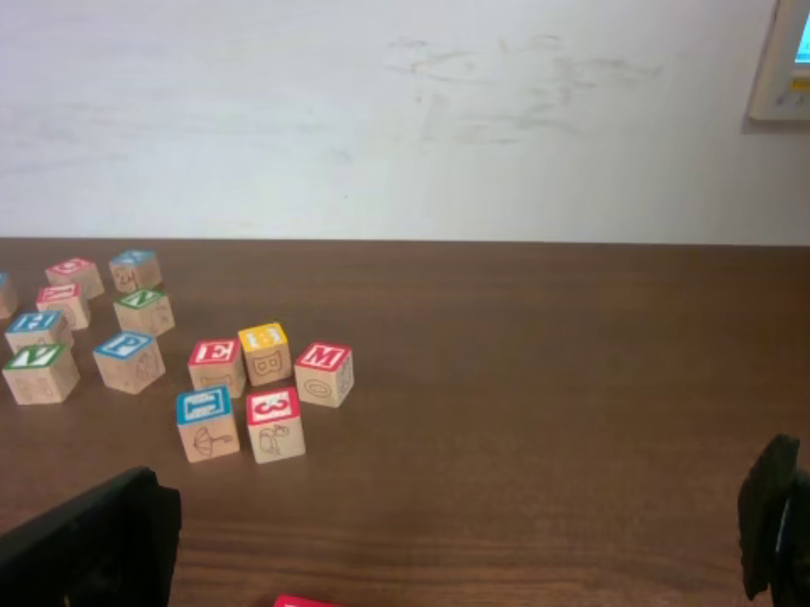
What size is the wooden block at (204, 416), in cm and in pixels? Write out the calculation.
Physical size ≈ 4.1 cm
Endpoints: (198, 389), (214, 455)
Apparent size = √((214 − 198)² + (455 − 389)²) = 68 px
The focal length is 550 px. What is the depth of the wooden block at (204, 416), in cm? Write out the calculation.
Distance from the camera = focal length × physical size / apparent size = 550 × 4.1 / 68 = 33.2 cm
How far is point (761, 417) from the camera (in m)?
0.37
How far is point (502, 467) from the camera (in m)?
0.33
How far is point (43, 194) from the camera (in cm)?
61.1
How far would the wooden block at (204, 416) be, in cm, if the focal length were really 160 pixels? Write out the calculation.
Distance from the camera = focal length × physical size / apparent size = 160 × 4.1 / 68 = 9.6 cm
